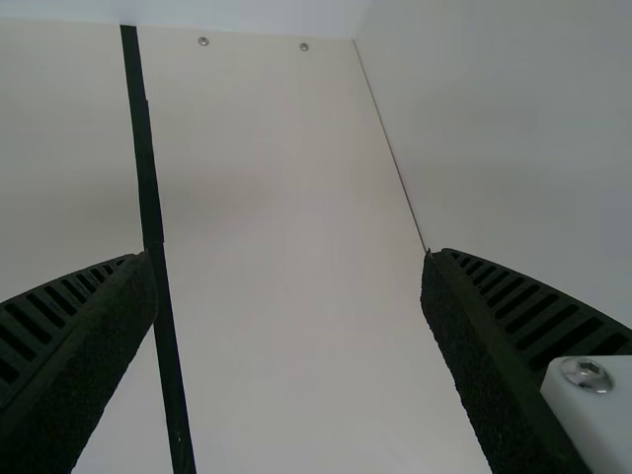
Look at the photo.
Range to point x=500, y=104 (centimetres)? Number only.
36
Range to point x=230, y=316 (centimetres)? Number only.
39
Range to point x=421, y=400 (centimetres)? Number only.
42
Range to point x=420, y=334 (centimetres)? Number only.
45
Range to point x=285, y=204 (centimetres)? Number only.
45
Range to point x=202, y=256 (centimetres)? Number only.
40
